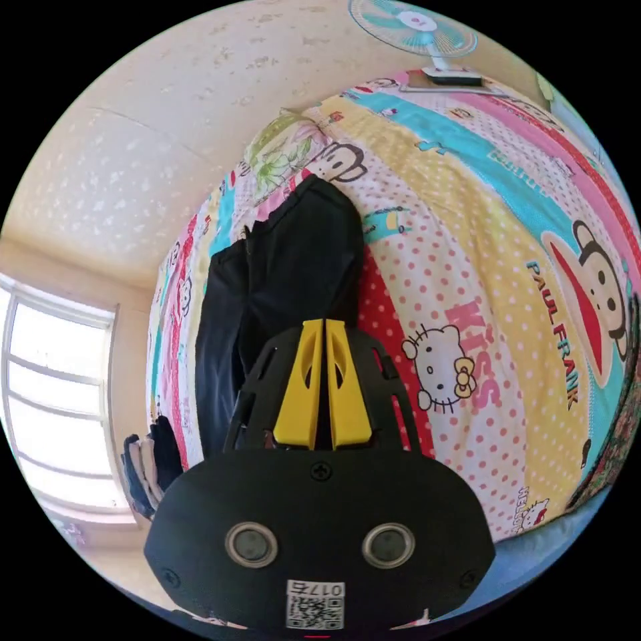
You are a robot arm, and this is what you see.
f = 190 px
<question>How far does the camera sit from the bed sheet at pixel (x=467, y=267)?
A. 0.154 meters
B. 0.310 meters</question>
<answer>A</answer>
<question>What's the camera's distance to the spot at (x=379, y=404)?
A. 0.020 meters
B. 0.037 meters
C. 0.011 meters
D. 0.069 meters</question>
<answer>D</answer>
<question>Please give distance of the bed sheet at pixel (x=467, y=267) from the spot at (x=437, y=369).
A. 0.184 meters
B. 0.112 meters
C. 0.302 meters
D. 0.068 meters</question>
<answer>B</answer>
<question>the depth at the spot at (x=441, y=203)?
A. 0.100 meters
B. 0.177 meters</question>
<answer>B</answer>
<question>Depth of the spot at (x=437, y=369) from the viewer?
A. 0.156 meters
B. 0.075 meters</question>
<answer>A</answer>
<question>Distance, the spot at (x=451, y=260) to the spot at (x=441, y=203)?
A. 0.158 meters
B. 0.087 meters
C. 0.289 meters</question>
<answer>B</answer>
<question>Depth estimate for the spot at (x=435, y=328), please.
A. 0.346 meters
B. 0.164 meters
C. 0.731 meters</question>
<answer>B</answer>
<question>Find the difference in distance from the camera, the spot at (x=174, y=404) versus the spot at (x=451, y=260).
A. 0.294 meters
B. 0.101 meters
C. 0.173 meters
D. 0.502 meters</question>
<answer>A</answer>
